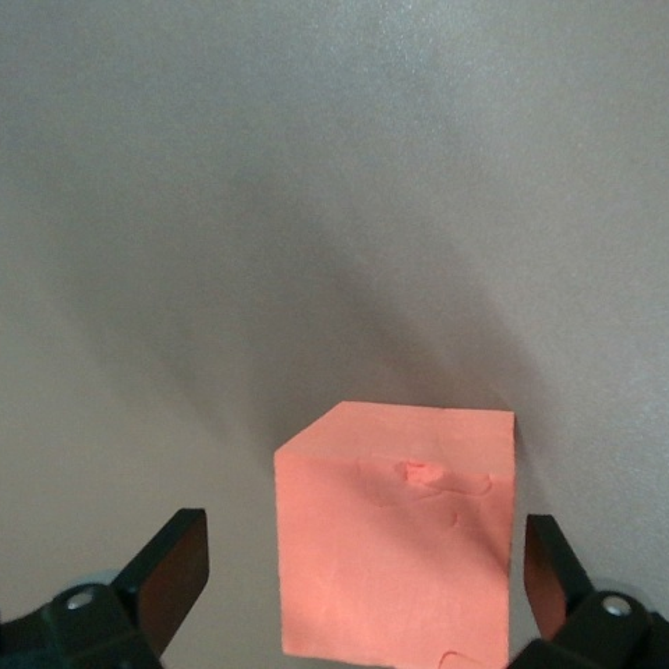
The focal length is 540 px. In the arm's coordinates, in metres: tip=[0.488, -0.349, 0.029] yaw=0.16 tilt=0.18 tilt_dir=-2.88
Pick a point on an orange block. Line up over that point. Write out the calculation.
Orange block: pixel (395, 495)
Spot straight below the gripper: (367, 544)
Offset right in the image ≈ 0.014 m
Offset up in the image ≈ 0.027 m
Image right, in the arm's axes = (cos(yaw), sin(yaw)) = (cos(0.16), sin(0.16)) = (0.987, 0.159)
Image up, in the arm's axes = (-sin(yaw), cos(yaw)) = (-0.159, 0.987)
Move = offset right × image right + offset up × image up = 0.014 × (0.987, 0.159) + 0.027 × (-0.159, 0.987) = (0.010, 0.029) m
Goal = tip + move = (0.488, -0.349) + (0.010, 0.029) = (0.498, -0.320) m
Distance to move = √(0.010² + 0.029²) = 0.031 m
Lined up to begin with (within 0.02 m)? 0.031 ≥ 0.02, so no
